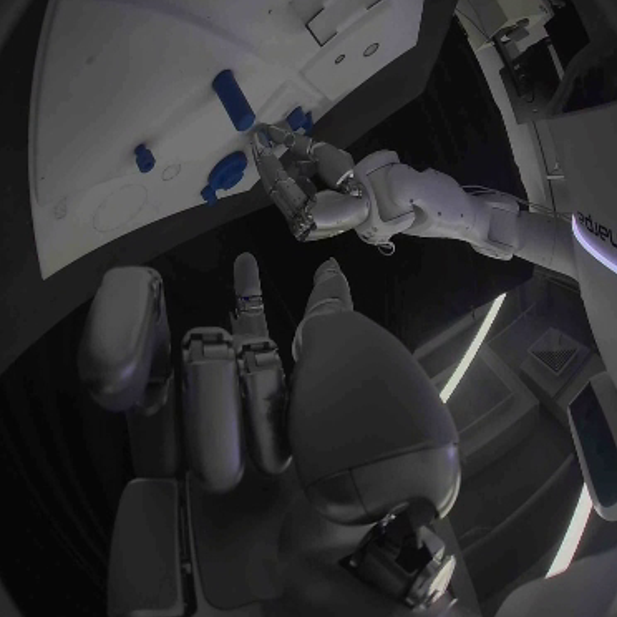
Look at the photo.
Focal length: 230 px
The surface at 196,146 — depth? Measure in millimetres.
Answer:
180 millimetres
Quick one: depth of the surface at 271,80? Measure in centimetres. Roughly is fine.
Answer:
17 centimetres
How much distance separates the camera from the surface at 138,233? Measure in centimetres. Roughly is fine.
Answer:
24 centimetres
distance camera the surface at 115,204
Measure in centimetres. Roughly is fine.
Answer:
15 centimetres
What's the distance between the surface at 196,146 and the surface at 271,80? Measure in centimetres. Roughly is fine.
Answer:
9 centimetres
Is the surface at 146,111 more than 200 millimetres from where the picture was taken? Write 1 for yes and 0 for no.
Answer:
0
